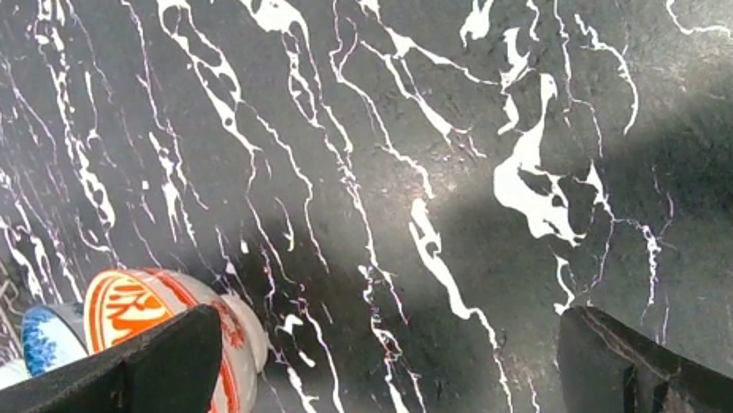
**how much to nudge the hand left or right for the blue-white bowl at (53,339)
Give it in inches. Reply in plain English.**
It comes to 9.4 in left.

**How far does the TCP still need to travel forward to reach the level of the blue-white bowl at (53,339)? Give it in inches. Reply in plain English.**
About 5.5 in along the axis.

